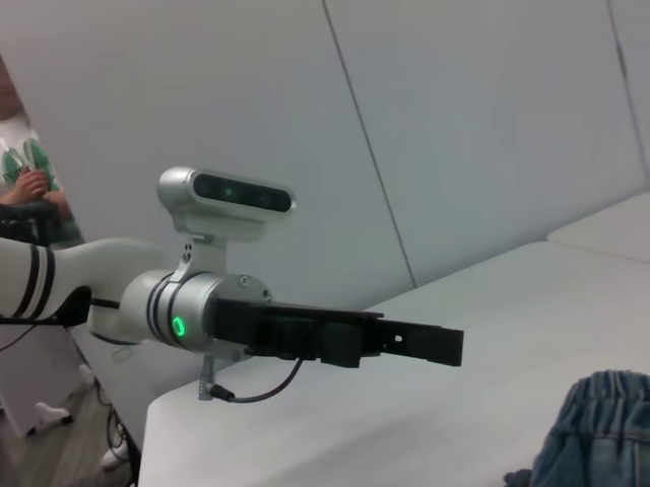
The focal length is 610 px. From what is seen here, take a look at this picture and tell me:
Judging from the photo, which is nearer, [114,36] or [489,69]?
[114,36]

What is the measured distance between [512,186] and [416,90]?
0.203 metres

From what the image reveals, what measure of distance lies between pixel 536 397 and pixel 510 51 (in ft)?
1.714

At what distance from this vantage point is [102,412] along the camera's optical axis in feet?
8.400

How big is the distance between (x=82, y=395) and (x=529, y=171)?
8.293 ft

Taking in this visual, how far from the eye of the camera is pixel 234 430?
65.3cm

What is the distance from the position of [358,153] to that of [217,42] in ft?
0.758

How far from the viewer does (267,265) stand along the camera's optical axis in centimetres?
85.6

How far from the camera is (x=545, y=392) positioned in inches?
20.60

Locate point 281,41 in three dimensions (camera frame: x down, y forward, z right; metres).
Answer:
(-0.261, 0.790, -0.062)

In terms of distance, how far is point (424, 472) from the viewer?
0.475m

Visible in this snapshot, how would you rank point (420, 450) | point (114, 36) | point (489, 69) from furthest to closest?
1. point (489, 69)
2. point (114, 36)
3. point (420, 450)

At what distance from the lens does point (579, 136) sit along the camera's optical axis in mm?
905

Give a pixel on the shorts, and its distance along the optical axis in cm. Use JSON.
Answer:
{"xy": [599, 426], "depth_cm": 35.2}

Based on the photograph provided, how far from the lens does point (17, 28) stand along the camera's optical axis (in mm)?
723

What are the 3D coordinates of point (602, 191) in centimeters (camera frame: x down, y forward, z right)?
(-8.1, 93.5, 41.0)

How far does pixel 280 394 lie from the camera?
70.0 cm

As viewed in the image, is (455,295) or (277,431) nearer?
(277,431)

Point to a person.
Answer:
(31, 183)
